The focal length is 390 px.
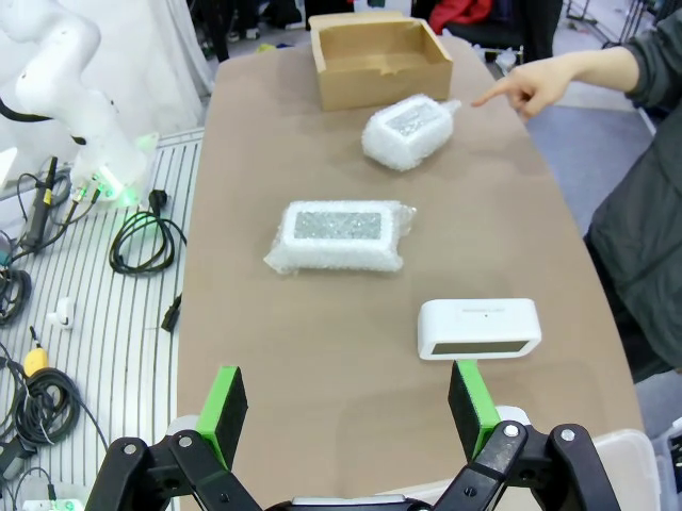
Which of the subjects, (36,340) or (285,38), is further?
(285,38)

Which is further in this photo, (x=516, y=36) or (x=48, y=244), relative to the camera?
(x=516, y=36)

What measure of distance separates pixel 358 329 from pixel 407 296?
0.076m

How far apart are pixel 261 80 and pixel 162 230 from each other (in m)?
0.374

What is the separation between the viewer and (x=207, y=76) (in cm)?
207.5

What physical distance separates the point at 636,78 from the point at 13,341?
4.239 ft

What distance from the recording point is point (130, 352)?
0.610 metres

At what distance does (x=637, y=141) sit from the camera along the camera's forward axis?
76.76 inches

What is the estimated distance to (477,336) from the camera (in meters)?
0.385

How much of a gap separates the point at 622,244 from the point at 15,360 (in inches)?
47.59

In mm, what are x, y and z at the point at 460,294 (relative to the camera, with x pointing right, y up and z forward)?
(154, -40, 487)

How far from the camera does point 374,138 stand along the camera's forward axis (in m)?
0.559

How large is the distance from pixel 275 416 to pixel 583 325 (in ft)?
1.363

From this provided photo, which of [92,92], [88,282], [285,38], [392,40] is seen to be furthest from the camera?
[285,38]

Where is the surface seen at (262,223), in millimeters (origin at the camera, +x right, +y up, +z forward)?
(-116, 59, 561)

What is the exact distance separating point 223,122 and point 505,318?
596 millimetres

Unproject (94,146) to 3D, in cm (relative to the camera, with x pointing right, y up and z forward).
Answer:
(-51.9, 24.6, 67.5)

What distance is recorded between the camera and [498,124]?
0.646 metres

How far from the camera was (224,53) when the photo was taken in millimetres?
1955

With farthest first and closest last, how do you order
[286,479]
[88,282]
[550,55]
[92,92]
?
[550,55]
[88,282]
[92,92]
[286,479]

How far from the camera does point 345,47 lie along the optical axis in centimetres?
74.7

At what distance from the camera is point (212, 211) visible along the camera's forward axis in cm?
57.8

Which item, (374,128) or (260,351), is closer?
(260,351)
